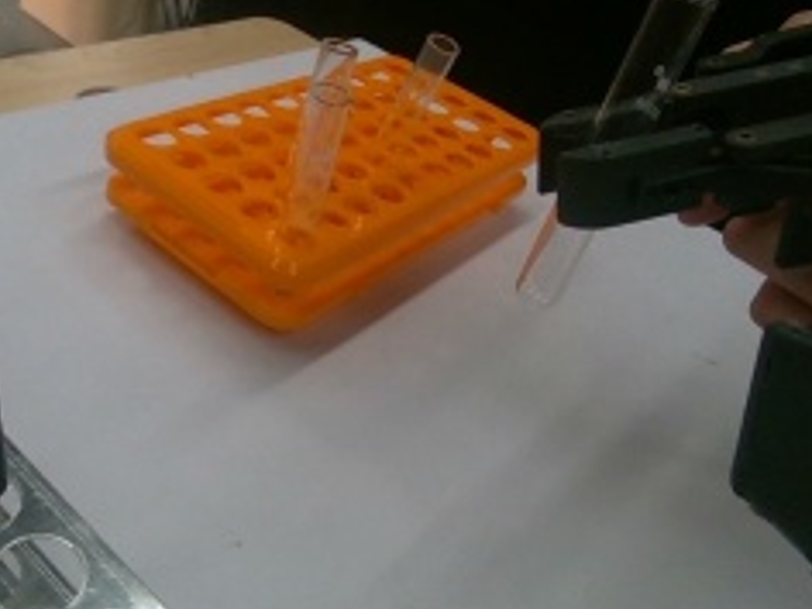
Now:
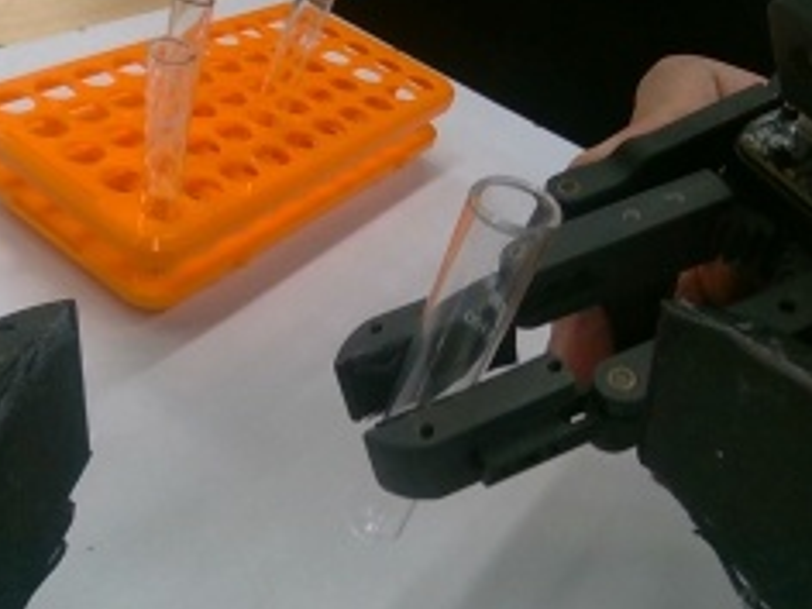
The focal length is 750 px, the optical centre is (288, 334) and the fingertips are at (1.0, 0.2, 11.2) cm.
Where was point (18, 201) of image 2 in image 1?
[156, 227]
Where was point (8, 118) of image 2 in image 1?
[153, 151]
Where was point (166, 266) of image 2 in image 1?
[297, 290]
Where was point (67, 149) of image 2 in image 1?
[206, 180]
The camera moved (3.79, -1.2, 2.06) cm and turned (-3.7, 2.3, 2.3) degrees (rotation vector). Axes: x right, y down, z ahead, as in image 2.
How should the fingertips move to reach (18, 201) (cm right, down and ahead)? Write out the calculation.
In image 1: (156, 227)
Lens distortion: small
Corrected for the turn = (156, 227) rotated by (3.7, -2.3, -2.3) degrees = (118, 182)
Parallax in x = 118 − 18 = 100 px
Pixels from centre = 118 − 288 = -170 px
Depth = (focal length × move right − pixels from centre × move ahead) / parallax = (750 × 3.79 − (-170) × 2.06) / 100 = (2842.5 − (-350.2)) / 100 = 3192.7 / 100 = 31.9 cm
Right of the camera = (x − centre x) × depth / focal length = (18 − 288) × 31.9 / 750 = -11.5 cm
Down from the camera = (y − centre y) × depth / focal length = (201 − 334) × 31.9 / 750 = -5.7 cm
From the fingertips = (right, down, depth) − fingertips = (-11.5, -5.7, 31.9) − (1.0, 0.2, 11.2) = (-12.5, -5.9, 20.7) cm
Would the fingertips close on that exact spot? no
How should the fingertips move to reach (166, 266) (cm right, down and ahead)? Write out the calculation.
In image 1: (297, 290)
Lens distortion: small
Corrected for the turn = (297, 290) rotated by (3.7, -2.3, -2.3) degrees = (264, 241)
Parallax in x = 264 − 166 = 98 px
Pixels from centre = 264 − 288 = -24 px
Depth = (focal length × move right − pixels from centre × move ahead) / parallax = (750 × 3.79 − (-24) × 2.06) / 98 = (2842.5 − (-49.44)) / 98 = 2891.94 / 98 = 29.5 cm
Right of the camera = (x − centre x) × depth / focal length = (166 − 288) × 29.5 / 750 = -4.8 cm
Down from the camera = (y − centre y) × depth / focal length = (266 − 334) × 29.5 / 750 = -2.7 cm
From the fingertips = (right, down, depth) − fingertips = (-4.8, -2.7, 29.5) − (1.0, 0.2, 11.2) = (-5.8, -2.9, 18.3) cm
Would the fingertips close on that exact spot? no
